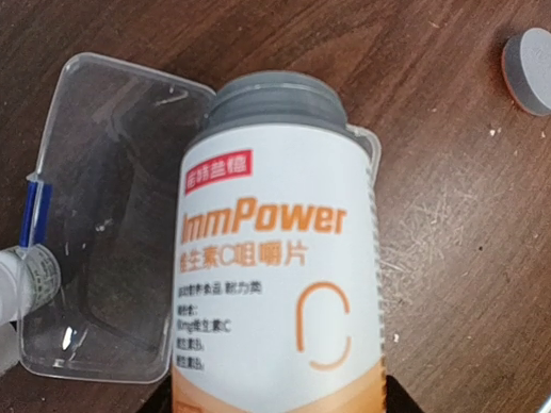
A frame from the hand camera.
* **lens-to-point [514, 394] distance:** 181 mm
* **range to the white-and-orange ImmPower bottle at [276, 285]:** 64 mm
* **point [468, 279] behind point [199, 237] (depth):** 99 mm
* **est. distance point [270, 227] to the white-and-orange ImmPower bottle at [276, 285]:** 11 mm
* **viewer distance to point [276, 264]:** 65 mm
